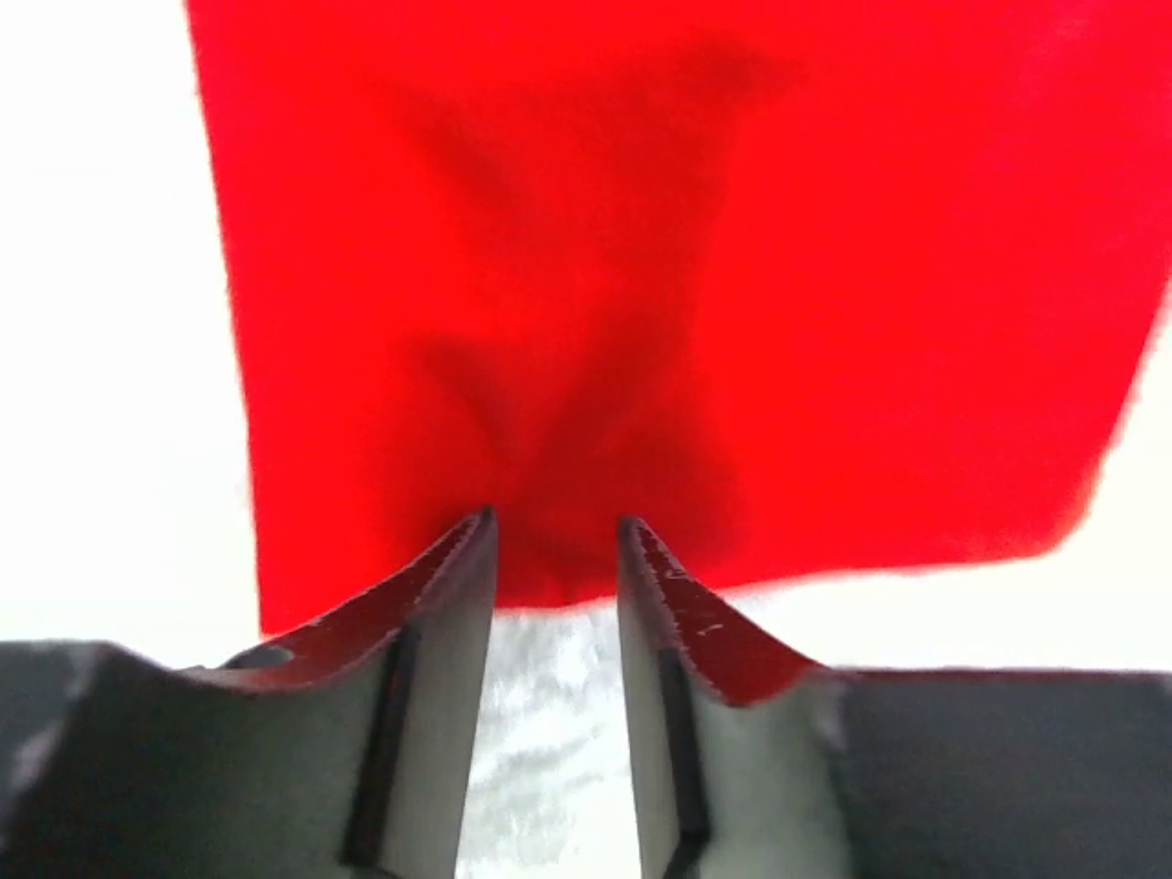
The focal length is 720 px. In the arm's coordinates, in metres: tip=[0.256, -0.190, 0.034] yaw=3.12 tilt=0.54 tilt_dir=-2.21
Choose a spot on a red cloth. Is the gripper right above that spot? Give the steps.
Red cloth: pixel (788, 282)
Where the gripper would land: (532, 489)
Offset right in the picture: about 0.057 m
Offset up in the picture: about 0.045 m
Picture right, in the arm's axes = (cos(yaw), sin(yaw)) = (cos(3.12), sin(3.12)) = (-1.000, 0.022)
Picture up, in the arm's axes = (-sin(yaw), cos(yaw)) = (-0.022, -1.000)
Move = offset right * picture right + offset up * picture up = 0.057 * (-1.000, 0.022) + 0.045 * (-0.022, -1.000) = (-0.058, -0.044) m
Goal = tip + move = (0.256, -0.190) + (-0.058, -0.044) = (0.198, -0.234) m
Distance to move = sqrt((-0.058)^2 + (-0.044)^2) = 0.073 m
Lined up (within 0.02 m)? 0.073 >= 0.02, so no
